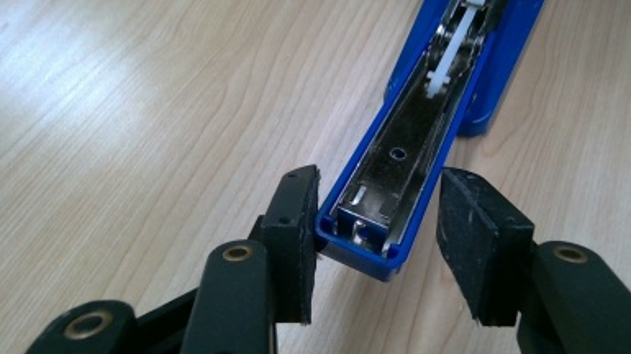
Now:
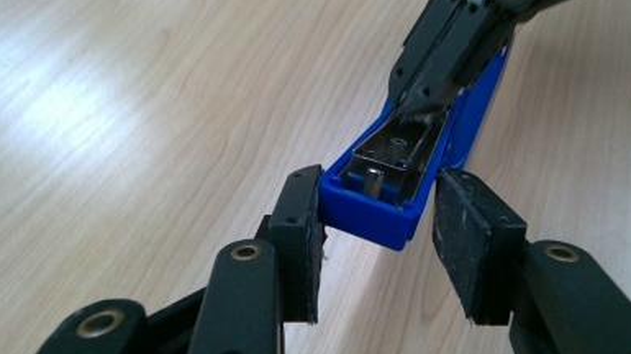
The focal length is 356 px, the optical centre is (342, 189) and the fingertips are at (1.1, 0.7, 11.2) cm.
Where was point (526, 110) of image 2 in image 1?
[562, 55]
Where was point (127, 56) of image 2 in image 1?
out of view
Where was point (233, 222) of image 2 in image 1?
[234, 176]
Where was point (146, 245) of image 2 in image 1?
[141, 200]
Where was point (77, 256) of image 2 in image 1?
[68, 212]
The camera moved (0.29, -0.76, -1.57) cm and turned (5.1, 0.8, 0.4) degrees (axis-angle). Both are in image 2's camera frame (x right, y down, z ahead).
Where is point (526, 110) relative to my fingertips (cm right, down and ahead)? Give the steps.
Same point in image 1: (562, 55)
Lens distortion: small
Corrected for the turn = (562, 55) rotated by (-5.1, -0.8, -0.4) degrees = (548, 90)
Parallax in x = 548 - 526 = 22 px
Pixels from centre = 548 - 342 = 206 px
Depth = (focal length * move right - pixels from centre * move ahead) / parallax = (356 * 0.29 - 206 * (-1.57)) / 22 = (103.24 - (-323.42)) / 22 = 426.66 / 22 = 19.4 cm
Right of the camera = (x - centre x) * depth / focal length = (526 - 342) * 19.4 / 356 = 10.0 cm
Down from the camera = (y - centre y) * depth / focal length = (110 - 189) * 19.4 / 356 = -4.3 cm
From the fingertips = (right, down, depth) - fingertips = (10.0, -4.3, 19.4) - (1.1, 0.7, 11.2) = (8.9, -5.0, 8.2) cm
Would closing now pinch that exact spot? no
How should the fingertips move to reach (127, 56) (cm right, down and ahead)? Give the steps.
Same point in image 1: out of view, so can't triangulate
Depth: about 23.6 cm
Right of the camera: about -14.4 cm
Down from the camera: about -8.9 cm
From the fingertips = (right, down, depth) - fingertips = (-14.4, -8.9, 23.6) - (1.1, 0.7, 11.2) = (-15.5, -9.6, 12.4) cm
Would closing now pinch that exact spot? no
